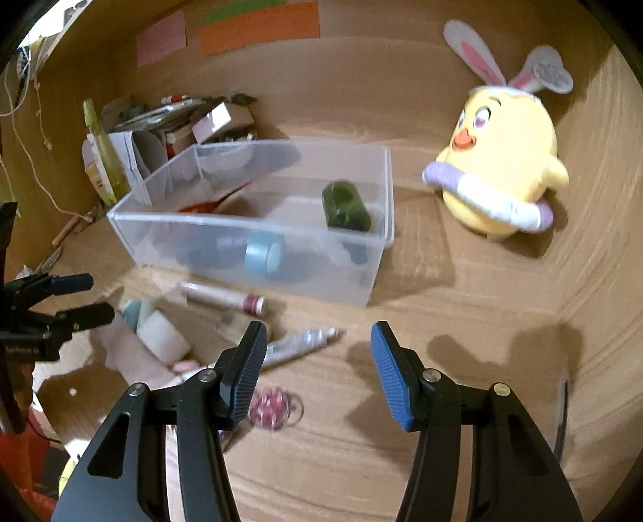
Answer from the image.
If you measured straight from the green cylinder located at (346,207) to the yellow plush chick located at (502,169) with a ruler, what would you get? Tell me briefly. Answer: About 15.8 centimeters apart.
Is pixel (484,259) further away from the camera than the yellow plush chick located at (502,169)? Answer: yes
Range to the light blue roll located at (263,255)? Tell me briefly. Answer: Estimated at 17.5 centimeters.
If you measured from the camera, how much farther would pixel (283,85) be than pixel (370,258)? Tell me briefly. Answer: Around 15.1 centimeters deeper.
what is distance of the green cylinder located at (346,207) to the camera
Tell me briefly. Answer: Roughly 22.0 centimeters from the viewpoint.
